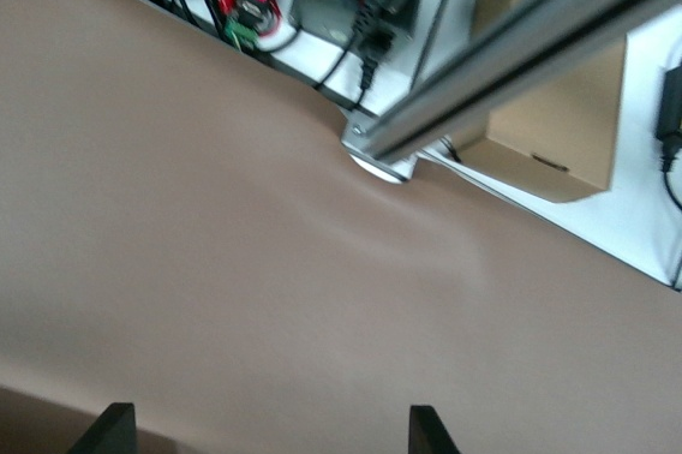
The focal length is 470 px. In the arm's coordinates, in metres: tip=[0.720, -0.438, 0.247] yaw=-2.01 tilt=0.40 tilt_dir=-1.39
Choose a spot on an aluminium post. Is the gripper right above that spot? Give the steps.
Aluminium post: at (490, 69)
Where the gripper would land: (196, 366)
Error right in the picture: about 0.134 m
Error up in the picture: about 0.175 m
Picture right, in the arm's axes = (cos(yaw), sin(yaw)) = (cos(-2.01), sin(-2.01)) = (-0.425, -0.905)
Picture up, in the arm's axes = (-sin(yaw), cos(yaw)) = (0.905, -0.425)
Move = error right * picture right + error up * picture up = 0.134 * (-0.425, -0.905) + 0.175 * (0.905, -0.425) = (0.101, -0.196) m
Goal = tip + move = (0.720, -0.438) + (0.101, -0.196) = (0.821, -0.634) m
Length of the move = sqrt(0.101^2 + (-0.196)^2) = 0.220 m
Lined up (within 0.02 m)? 0.220 >= 0.02, so no
